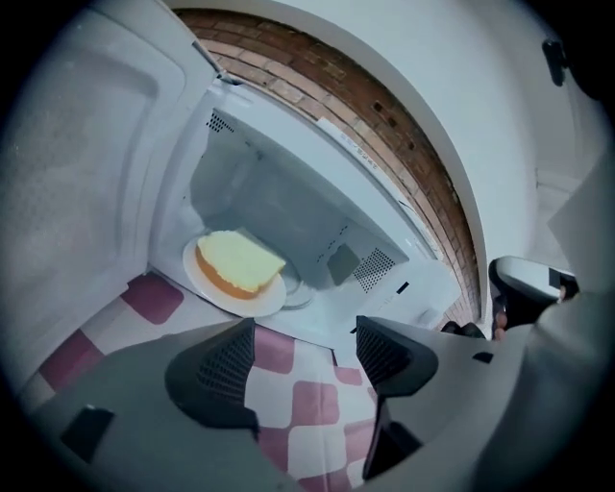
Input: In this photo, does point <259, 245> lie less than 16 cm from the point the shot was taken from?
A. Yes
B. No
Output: B
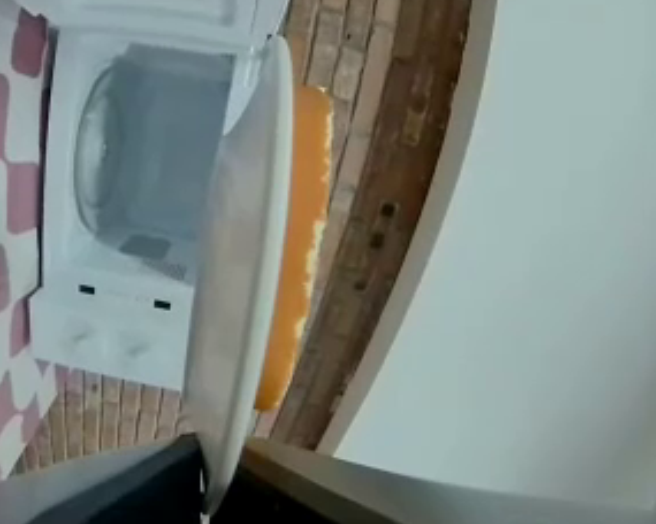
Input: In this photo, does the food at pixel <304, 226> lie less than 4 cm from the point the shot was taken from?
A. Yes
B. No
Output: B
